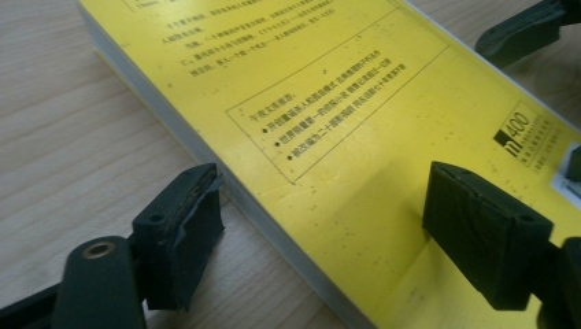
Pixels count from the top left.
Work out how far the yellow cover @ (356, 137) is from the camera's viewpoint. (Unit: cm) I'd say 9.9 centimeters.
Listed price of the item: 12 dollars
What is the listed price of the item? 12 dollars
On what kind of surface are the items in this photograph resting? A light wooden surface
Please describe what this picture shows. The picture shows a thick yellow book with printed East Asian text lying on a light wooden surface, with dark gripper fingers positioned around it.
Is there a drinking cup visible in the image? No
